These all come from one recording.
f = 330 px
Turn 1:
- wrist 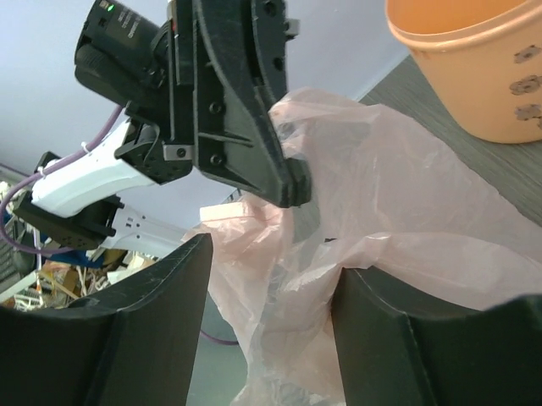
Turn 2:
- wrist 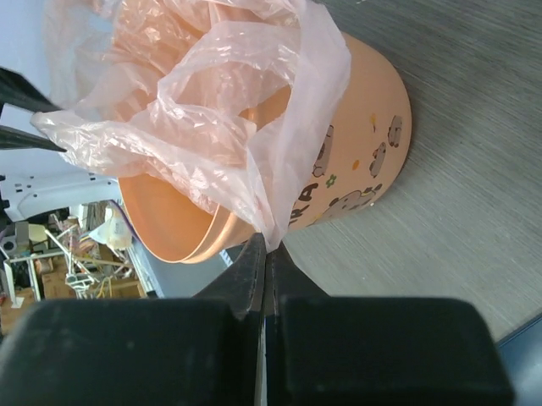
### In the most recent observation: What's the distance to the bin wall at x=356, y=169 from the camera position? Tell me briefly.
The range from the camera to the bin wall at x=356, y=169 is 29.2 centimeters.

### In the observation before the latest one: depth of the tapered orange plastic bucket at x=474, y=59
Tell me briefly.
The depth of the tapered orange plastic bucket at x=474, y=59 is 35.2 centimeters.

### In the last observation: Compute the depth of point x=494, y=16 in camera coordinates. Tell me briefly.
Seen from the camera, point x=494, y=16 lies at a depth of 29.1 centimeters.

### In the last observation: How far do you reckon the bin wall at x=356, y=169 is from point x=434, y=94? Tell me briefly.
The bin wall at x=356, y=169 and point x=434, y=94 sit about 13.1 centimeters from each other.

